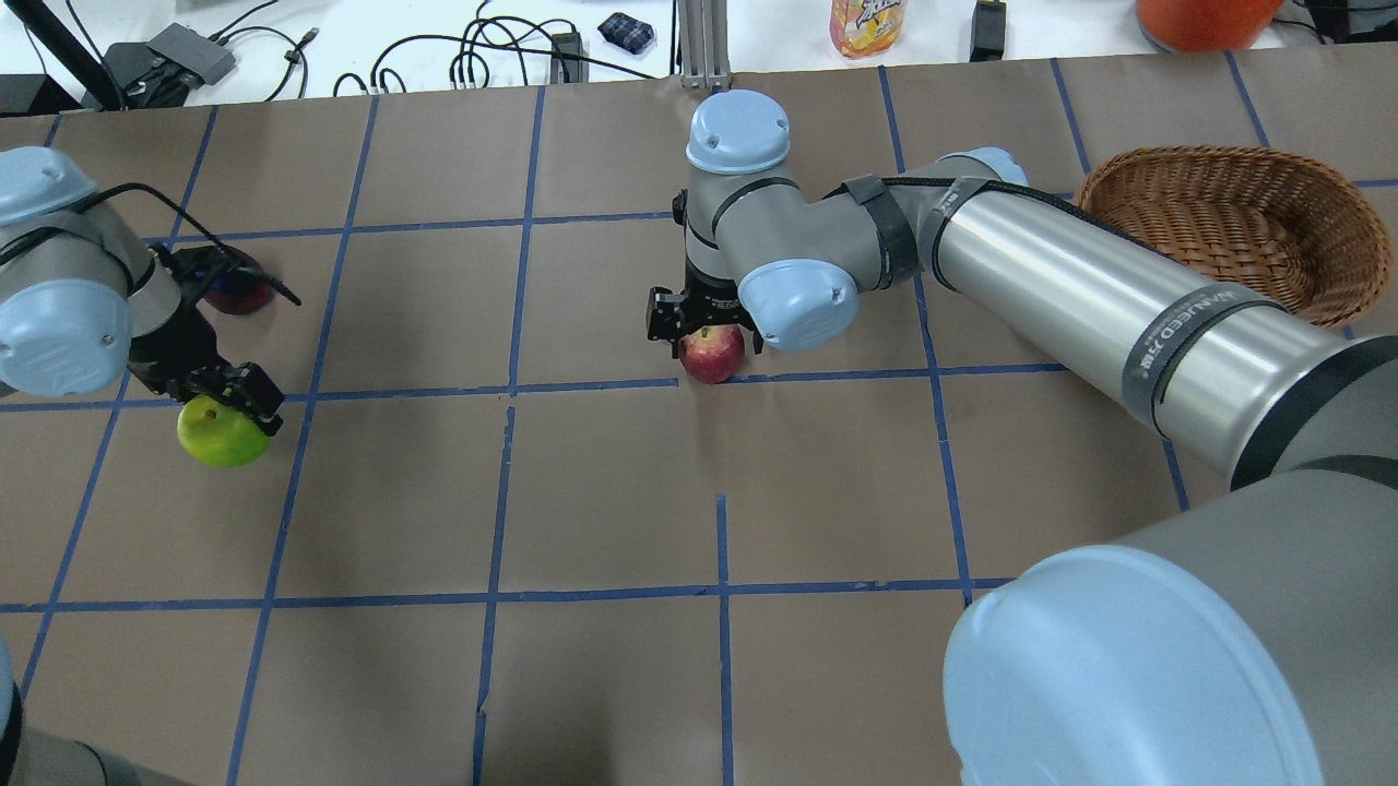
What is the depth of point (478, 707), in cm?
74.8
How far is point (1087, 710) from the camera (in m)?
0.202
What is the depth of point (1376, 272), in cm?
83.0
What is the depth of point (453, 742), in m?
0.740
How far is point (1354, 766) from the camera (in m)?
0.188
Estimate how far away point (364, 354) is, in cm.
92.5
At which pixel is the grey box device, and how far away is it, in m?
(185, 47), 1.241 m
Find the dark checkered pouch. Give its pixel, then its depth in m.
(630, 35), 1.209 m
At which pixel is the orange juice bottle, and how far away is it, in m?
(857, 28), 1.152 m
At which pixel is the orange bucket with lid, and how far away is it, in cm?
(1180, 26), 110.9 cm
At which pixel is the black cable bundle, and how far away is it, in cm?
(565, 47), 118.6 cm
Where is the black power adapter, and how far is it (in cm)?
(986, 43), 115.5 cm
